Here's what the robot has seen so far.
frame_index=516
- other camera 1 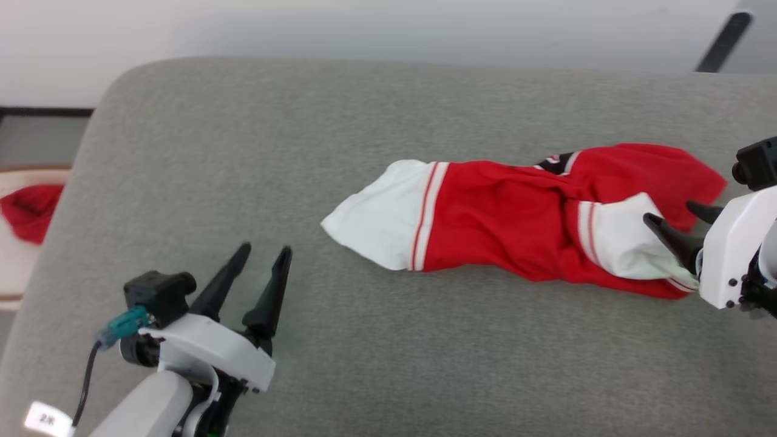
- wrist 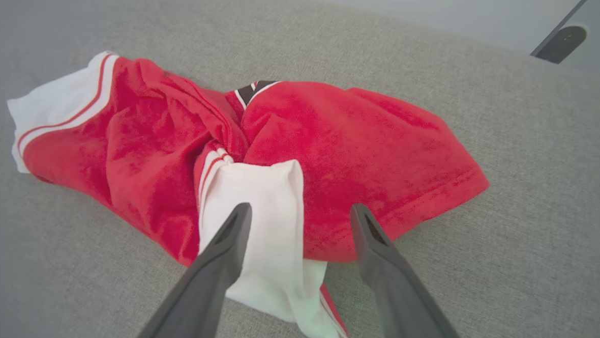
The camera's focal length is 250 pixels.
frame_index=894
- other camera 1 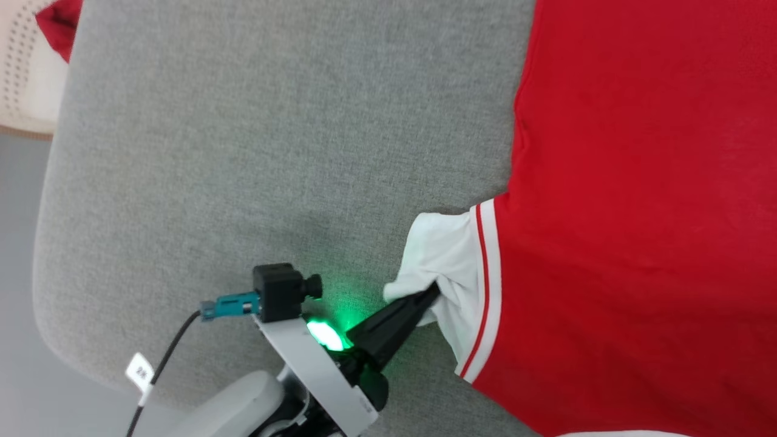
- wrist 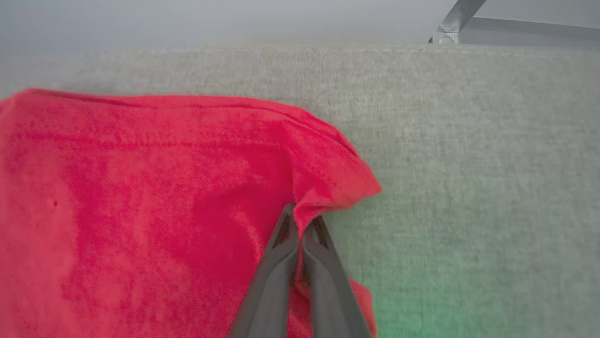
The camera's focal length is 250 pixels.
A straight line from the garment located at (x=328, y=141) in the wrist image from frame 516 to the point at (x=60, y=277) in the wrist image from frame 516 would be 23.5 centimetres long.
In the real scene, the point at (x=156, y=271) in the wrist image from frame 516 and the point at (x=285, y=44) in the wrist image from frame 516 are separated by 23.3 centimetres, point to point.
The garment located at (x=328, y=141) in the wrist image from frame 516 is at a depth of 15.2 centimetres.
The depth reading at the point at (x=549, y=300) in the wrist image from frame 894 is 9.2 centimetres.
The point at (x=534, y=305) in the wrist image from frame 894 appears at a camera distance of 9.2 centimetres.
